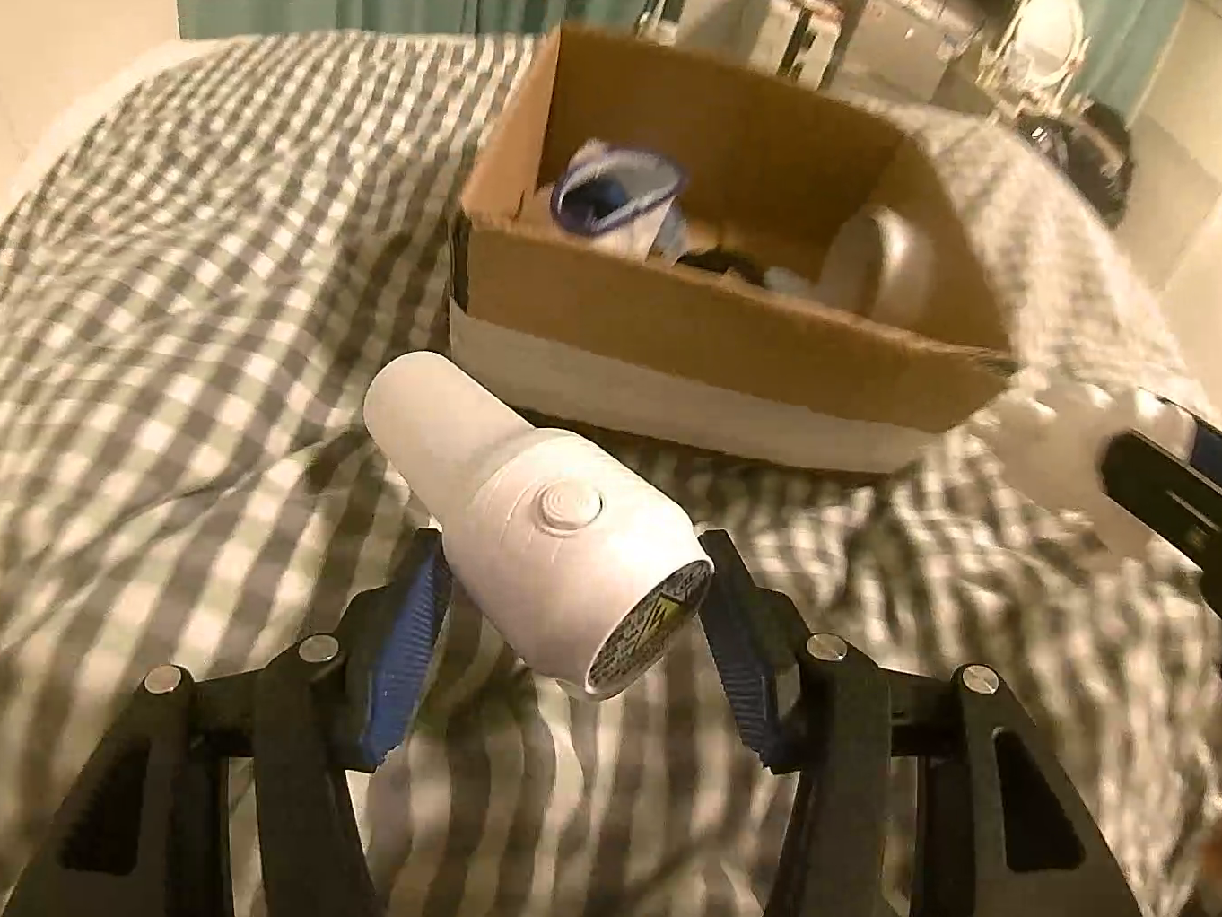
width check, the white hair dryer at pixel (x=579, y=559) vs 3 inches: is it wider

No.

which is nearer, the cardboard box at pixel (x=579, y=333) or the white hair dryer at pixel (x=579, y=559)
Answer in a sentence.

It's the white hair dryer.

